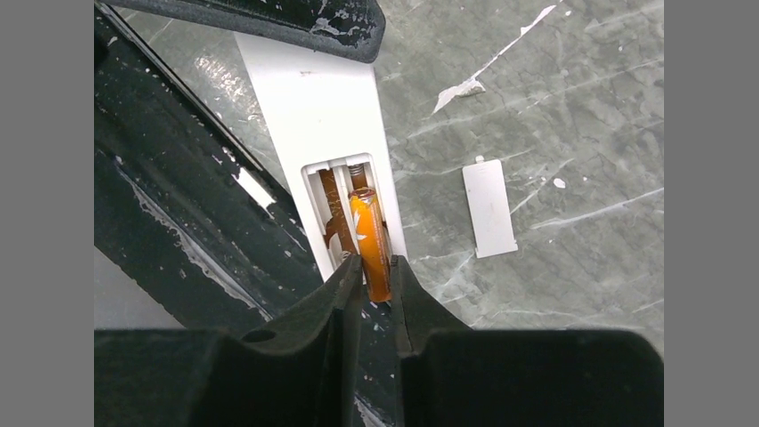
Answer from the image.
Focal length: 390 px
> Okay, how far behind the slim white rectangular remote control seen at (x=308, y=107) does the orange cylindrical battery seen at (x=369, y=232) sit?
About 2.7 cm.
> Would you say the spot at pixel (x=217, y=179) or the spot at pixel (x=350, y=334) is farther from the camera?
The spot at pixel (x=217, y=179).
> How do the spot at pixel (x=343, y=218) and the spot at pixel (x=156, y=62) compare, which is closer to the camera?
The spot at pixel (x=343, y=218).
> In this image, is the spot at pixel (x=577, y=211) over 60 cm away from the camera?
No.
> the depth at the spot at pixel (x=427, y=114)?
About 23.1 cm.
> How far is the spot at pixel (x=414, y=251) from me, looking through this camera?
About 25.6 cm.
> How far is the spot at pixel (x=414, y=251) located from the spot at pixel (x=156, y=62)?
About 19.8 cm.
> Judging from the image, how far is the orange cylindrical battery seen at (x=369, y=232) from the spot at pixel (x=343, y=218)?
About 1.4 cm.
